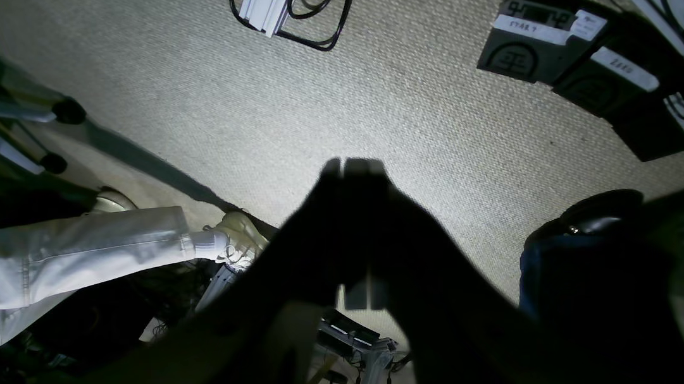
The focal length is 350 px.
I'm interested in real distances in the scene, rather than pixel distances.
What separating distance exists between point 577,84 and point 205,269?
5.192ft

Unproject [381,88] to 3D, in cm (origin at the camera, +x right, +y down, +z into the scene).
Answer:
(7.3, -18.6, 62.6)

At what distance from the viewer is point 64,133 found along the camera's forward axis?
1.086m

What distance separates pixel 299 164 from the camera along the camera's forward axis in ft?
2.787

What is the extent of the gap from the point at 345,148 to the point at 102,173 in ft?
2.986

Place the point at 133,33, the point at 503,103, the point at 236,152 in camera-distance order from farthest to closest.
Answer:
the point at 236,152 → the point at 133,33 → the point at 503,103

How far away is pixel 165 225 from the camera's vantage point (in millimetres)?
1037

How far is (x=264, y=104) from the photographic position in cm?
74.8

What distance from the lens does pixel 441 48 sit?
0.543m

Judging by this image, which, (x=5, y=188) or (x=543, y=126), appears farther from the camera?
(x=5, y=188)

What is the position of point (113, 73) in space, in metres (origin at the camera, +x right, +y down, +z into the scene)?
(-0.517, -0.269, 0.825)

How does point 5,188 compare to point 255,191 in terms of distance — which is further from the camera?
point 5,188

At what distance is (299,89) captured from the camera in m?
0.687

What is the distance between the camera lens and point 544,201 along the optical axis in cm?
69.4

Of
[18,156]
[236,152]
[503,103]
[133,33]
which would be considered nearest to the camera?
[503,103]

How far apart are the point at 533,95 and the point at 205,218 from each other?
41.34 inches

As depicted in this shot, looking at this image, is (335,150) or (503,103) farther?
(335,150)

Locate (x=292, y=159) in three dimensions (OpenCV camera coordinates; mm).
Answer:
(-117, -78, 846)

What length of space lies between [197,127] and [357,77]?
17.72 inches

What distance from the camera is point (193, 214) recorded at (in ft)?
3.990

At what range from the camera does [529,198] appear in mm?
698

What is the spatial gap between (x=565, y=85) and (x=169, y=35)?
2.317 ft

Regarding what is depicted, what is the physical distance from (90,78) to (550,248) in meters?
1.115
